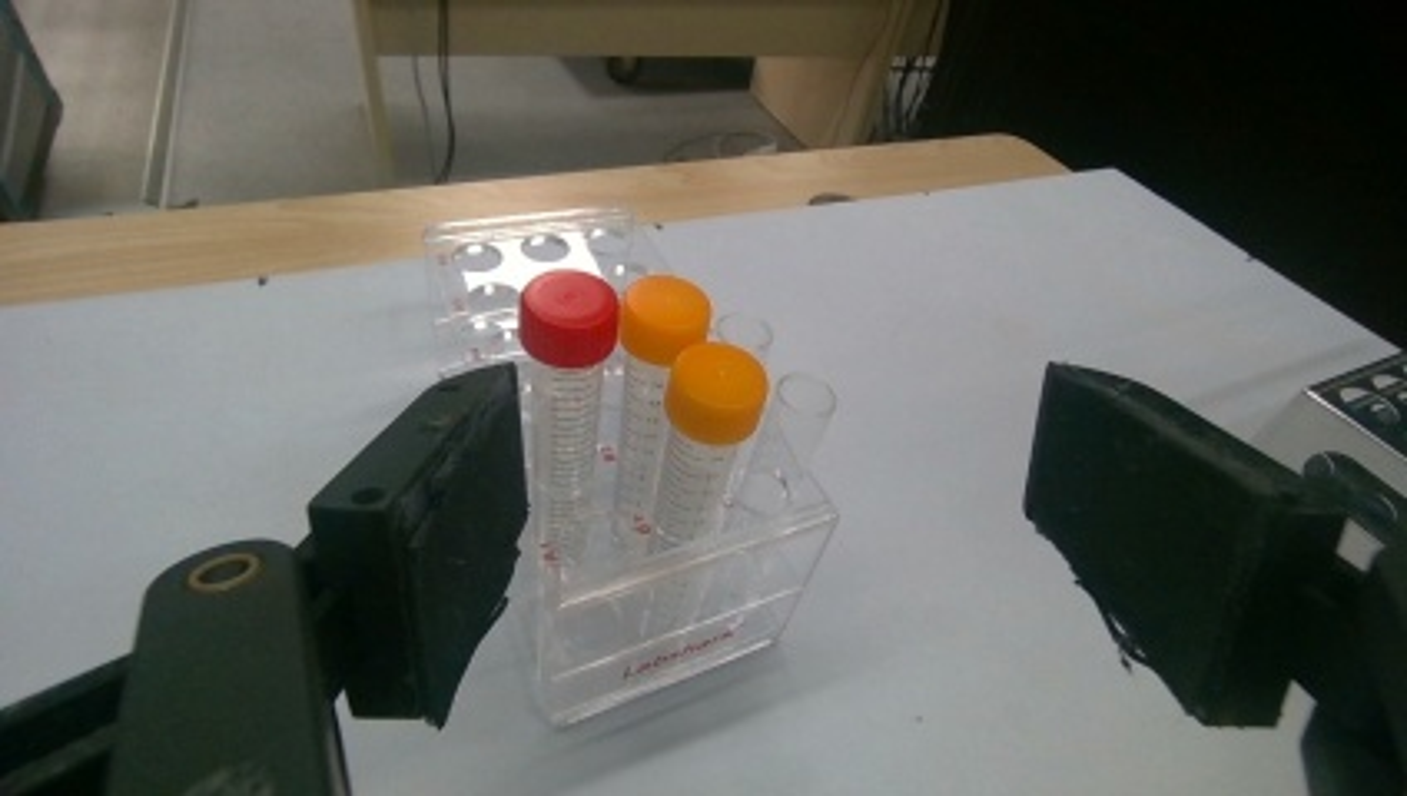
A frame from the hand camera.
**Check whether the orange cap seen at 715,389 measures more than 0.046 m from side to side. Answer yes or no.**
no

